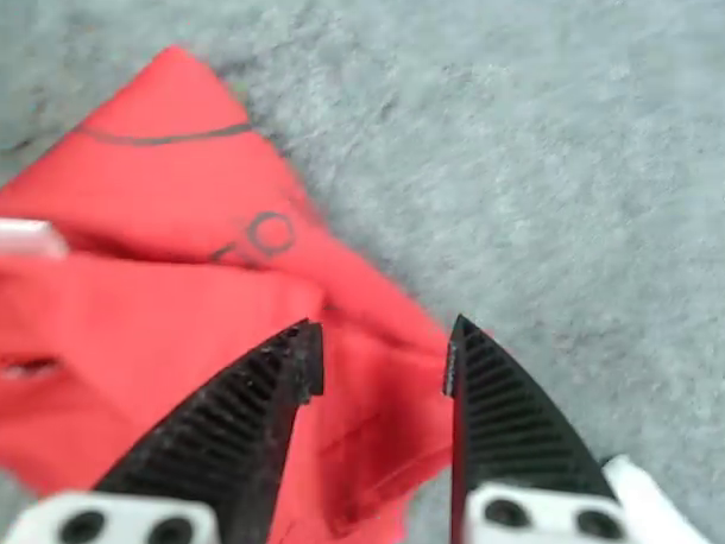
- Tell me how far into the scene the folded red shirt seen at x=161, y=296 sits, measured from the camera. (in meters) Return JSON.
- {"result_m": 0.148}
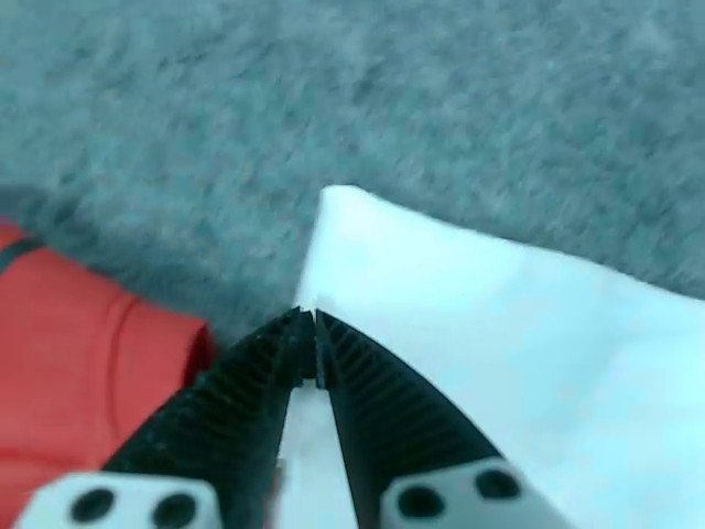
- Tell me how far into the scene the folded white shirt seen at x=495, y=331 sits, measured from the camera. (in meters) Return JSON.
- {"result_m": 0.142}
